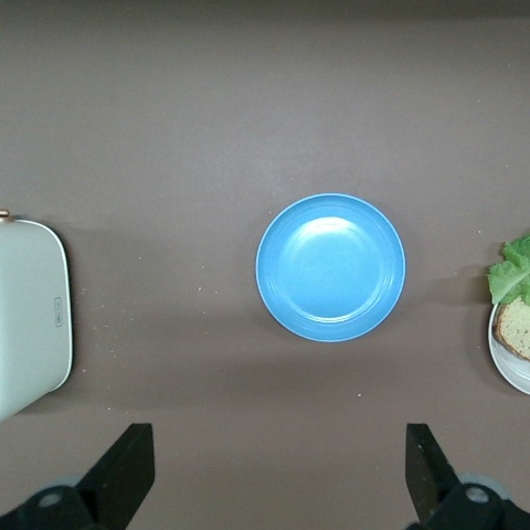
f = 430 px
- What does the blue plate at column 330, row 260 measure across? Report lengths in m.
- 0.200 m.
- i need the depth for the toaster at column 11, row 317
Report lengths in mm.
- 449 mm.
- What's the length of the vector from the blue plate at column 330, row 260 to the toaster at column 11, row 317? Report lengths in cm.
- 37.6 cm.
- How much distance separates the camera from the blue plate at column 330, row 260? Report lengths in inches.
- 23.0 in.
